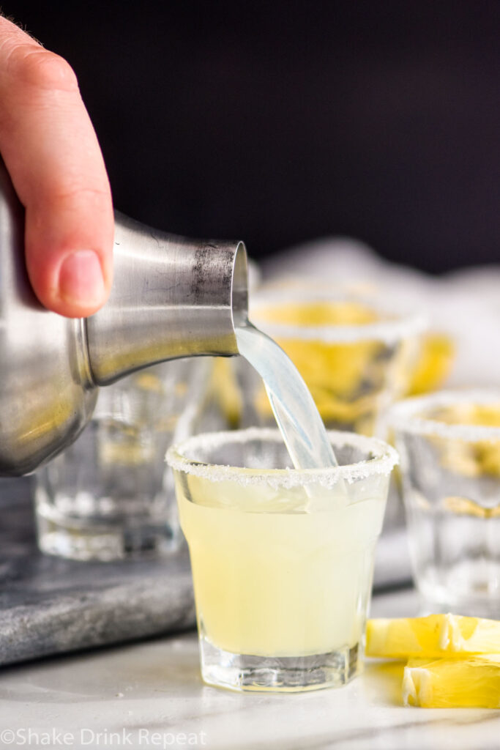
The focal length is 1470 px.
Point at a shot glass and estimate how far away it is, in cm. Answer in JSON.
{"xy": [280, 556], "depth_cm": 33.7}
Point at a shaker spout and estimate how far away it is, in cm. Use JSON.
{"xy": [166, 302], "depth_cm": 33.6}
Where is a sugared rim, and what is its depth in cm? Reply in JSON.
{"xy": [281, 474], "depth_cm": 32.9}
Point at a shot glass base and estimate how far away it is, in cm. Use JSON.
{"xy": [277, 669], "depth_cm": 34.2}
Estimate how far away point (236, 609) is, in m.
0.343
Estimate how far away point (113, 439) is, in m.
0.442
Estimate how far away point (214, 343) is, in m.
0.338
